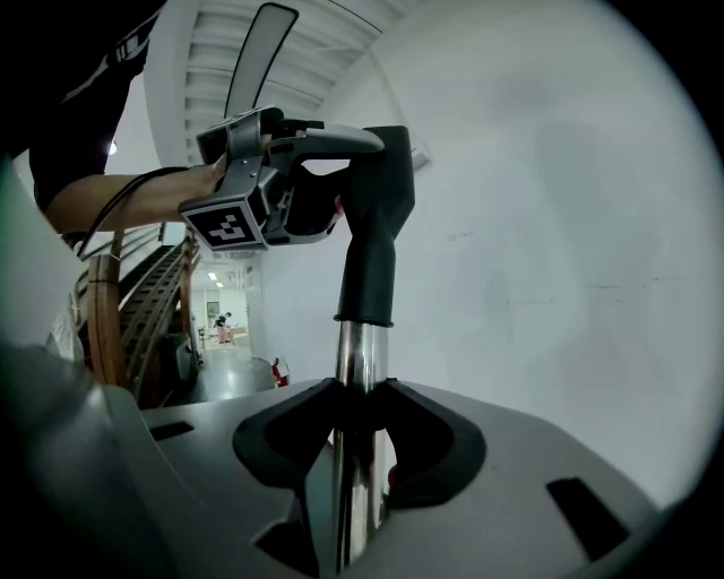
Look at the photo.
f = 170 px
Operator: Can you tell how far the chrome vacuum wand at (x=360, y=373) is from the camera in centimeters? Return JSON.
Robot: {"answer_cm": 9.7}
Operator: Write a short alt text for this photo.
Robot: A wrist-camera view of black gripper jaws around a shiny tube with a black top, while a person's arm with another gripper device reaches in beside a white wall.
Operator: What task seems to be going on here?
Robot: Handling a metal tube with two grippers
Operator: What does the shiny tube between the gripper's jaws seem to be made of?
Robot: It seems to be made of polished metal, such as chrome or steel.
